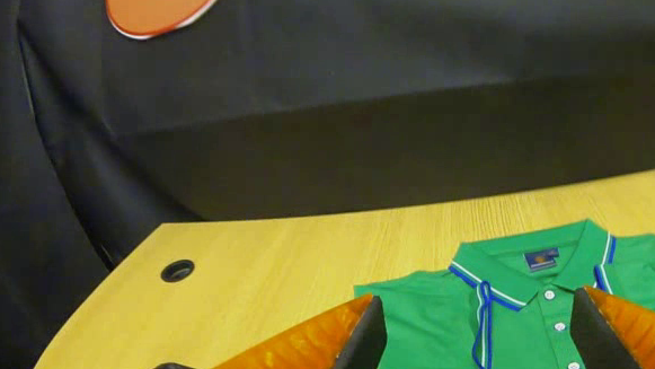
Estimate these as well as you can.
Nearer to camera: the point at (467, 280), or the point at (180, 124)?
The point at (467, 280).
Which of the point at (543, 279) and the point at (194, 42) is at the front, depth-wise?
The point at (543, 279).
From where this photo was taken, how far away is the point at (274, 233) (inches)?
20.9 inches.
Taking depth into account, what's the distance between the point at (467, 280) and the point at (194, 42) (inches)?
17.5 inches.
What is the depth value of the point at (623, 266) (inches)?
9.3 inches.
